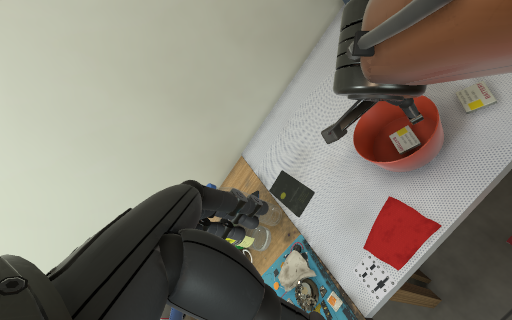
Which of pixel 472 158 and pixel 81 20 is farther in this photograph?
pixel 81 20

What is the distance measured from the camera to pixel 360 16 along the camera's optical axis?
0.532 feet

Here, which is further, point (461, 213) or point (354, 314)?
point (354, 314)

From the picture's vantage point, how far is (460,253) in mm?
872

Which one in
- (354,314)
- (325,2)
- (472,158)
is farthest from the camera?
(325,2)

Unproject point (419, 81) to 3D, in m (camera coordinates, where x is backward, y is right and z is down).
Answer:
(-0.134, 0.094, -0.045)

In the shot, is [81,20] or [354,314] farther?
[81,20]

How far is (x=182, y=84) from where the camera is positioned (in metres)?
0.69

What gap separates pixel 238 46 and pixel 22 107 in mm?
581

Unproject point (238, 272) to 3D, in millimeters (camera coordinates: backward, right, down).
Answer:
(-78, -6, 38)

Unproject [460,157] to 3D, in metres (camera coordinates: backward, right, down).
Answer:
(-0.350, 0.308, -0.004)

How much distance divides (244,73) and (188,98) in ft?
0.64

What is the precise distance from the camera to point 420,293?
2.456 ft

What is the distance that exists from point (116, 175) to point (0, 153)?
0.27 meters

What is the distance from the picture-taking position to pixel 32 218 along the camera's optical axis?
2.284 feet

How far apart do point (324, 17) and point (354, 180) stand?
584 mm

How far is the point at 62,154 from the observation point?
0.65 metres

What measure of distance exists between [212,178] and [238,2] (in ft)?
1.85

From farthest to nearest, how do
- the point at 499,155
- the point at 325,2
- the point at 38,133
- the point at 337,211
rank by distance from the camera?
the point at 325,2 → the point at 38,133 → the point at 337,211 → the point at 499,155

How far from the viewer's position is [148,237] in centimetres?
7.1

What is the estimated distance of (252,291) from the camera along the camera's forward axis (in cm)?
7.9

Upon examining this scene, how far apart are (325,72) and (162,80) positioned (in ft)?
1.55

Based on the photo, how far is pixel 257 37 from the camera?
2.325ft
